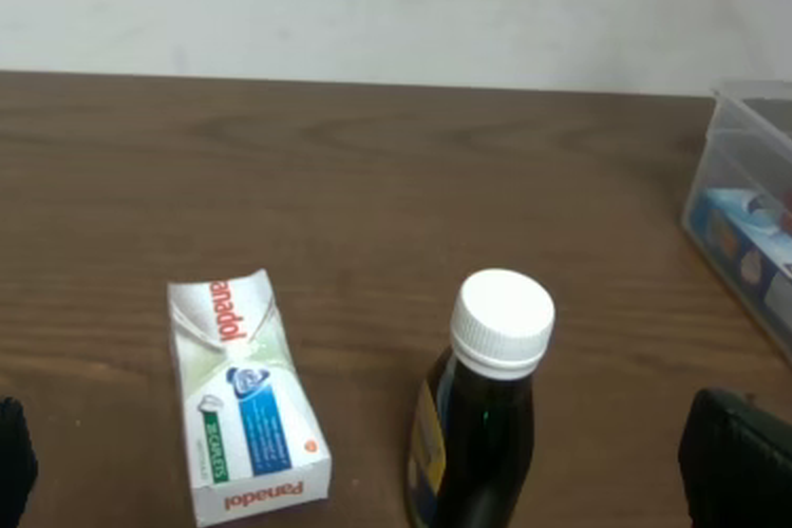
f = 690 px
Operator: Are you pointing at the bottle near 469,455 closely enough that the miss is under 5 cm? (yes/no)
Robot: No.
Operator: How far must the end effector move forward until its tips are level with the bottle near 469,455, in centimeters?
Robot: 8.9
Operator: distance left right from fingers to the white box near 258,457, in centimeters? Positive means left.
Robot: +2.9
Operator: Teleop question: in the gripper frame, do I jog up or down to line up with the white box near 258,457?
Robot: down
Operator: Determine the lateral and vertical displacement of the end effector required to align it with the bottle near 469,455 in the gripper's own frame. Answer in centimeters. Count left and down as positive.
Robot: [-4.2, +10.3]
